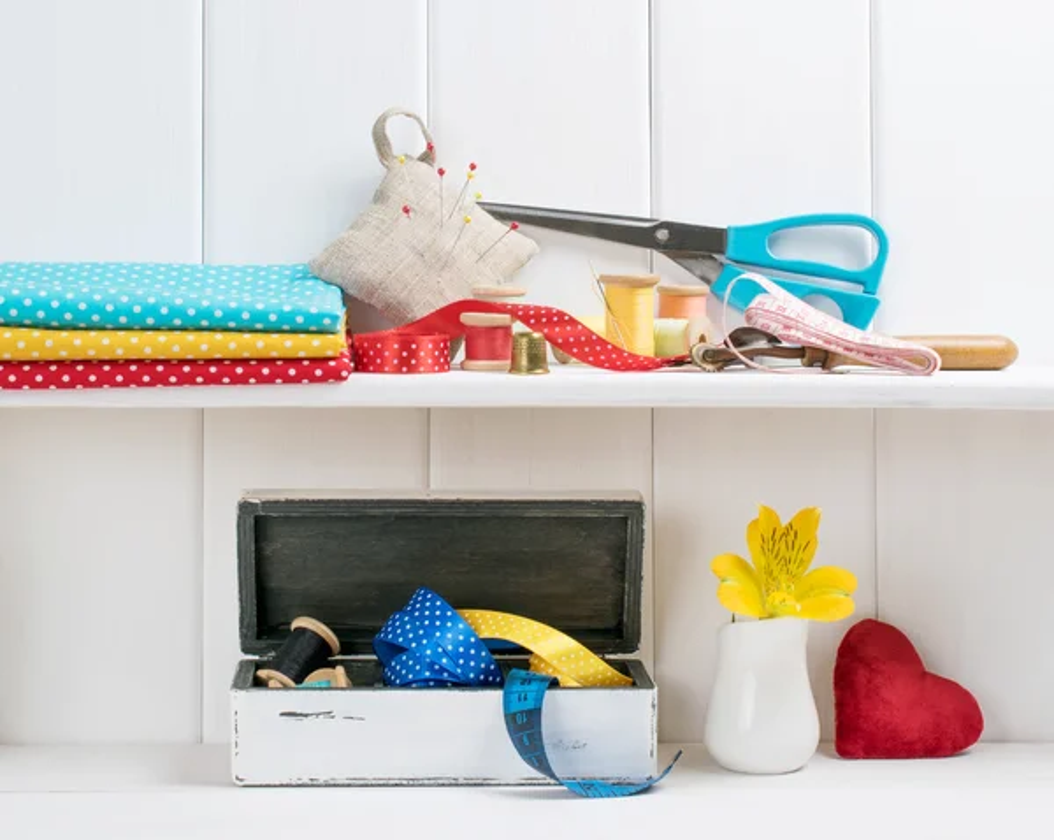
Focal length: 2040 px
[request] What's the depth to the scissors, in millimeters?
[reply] 1081 mm.
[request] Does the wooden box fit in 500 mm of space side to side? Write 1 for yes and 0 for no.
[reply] 1
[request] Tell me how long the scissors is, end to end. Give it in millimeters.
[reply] 216 mm.
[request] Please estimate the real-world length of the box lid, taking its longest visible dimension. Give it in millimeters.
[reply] 213 mm.
